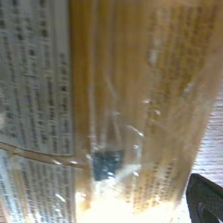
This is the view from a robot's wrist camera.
How far is the packet located at x=92, y=106 from the fingertips, broken down into sideways, up-down and forward-back?
1: right: 0.2 centimetres, up: 5.2 centimetres, back: 2.7 centimetres
2: right: 0.2 centimetres, down: 5.2 centimetres, back: 2.7 centimetres
1
